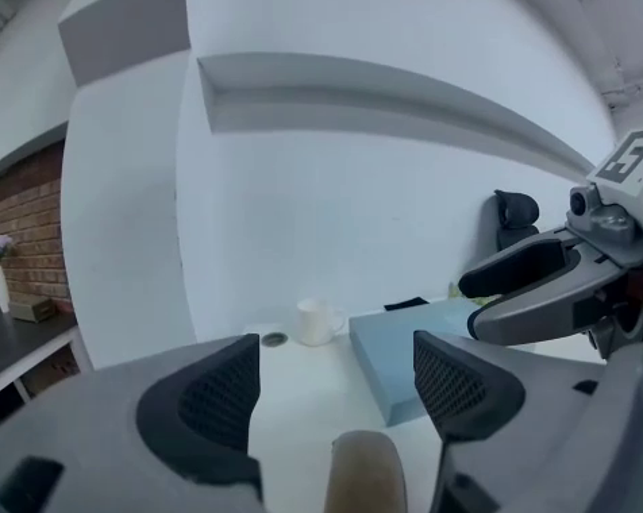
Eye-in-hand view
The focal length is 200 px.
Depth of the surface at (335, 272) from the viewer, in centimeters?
Somewhere near 64.9cm.
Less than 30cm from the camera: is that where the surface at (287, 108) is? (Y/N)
N.
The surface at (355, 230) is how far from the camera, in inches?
It's roughly 25.0in from the lens.
